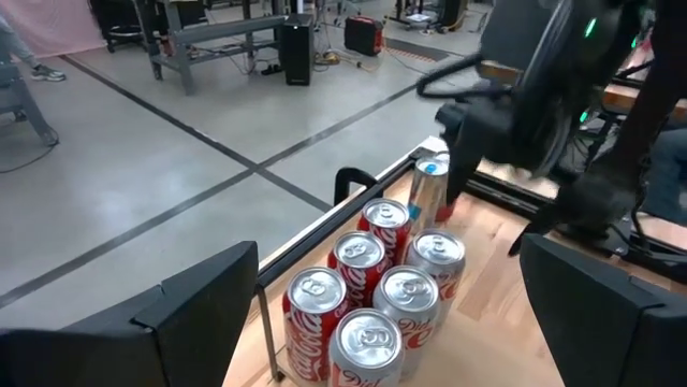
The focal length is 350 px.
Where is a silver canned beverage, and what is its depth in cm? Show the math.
Location: (366, 345)
Opposite edges: (330, 347), (402, 347)
Apparent size = 402 − 330 = 72 px
Actual size ≈ 5.9 cm
Distance from the camera = focal length × actual size ÷ apparent size = 350 × 5.9 ÷ 72 = 28.7 cm
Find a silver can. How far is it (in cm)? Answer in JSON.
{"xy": [435, 246], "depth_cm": 37.9}
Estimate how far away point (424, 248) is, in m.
0.38
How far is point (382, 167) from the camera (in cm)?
245.6
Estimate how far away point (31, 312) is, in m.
1.42
